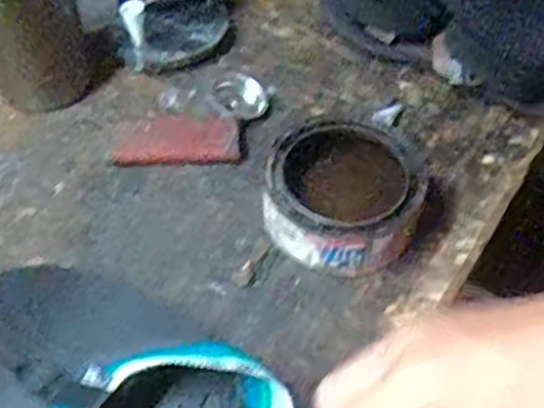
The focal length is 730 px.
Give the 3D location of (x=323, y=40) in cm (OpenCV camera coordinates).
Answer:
(4.4, -13.9, 62.0)

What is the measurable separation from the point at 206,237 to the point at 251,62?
0.180 metres

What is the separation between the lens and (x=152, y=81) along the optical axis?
0.585 meters

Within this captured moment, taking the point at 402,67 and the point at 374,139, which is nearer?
the point at 374,139

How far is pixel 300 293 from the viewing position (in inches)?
18.49

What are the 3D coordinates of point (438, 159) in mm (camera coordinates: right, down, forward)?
(124, -33, 538)

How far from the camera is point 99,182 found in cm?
52.7

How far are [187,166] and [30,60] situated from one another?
143 mm

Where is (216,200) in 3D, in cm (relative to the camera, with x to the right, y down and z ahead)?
(-3.9, -0.3, 51.9)

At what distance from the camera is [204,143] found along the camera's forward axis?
1.764 ft

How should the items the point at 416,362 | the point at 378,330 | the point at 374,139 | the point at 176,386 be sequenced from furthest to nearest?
the point at 374,139
the point at 378,330
the point at 176,386
the point at 416,362

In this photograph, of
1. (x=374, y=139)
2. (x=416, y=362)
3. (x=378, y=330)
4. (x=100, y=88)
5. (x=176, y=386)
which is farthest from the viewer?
(x=100, y=88)

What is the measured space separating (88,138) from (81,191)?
49 mm

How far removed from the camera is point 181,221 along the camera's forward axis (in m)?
0.509

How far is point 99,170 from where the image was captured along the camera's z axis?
53.4 centimetres

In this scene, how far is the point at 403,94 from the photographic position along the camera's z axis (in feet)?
1.939

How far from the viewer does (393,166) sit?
1.604ft

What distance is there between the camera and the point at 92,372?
37.9cm

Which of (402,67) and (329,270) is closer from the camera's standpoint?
(329,270)

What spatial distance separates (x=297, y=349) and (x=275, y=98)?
0.218m

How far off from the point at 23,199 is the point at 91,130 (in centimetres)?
7.6

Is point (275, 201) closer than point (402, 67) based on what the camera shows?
Yes

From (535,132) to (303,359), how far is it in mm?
261
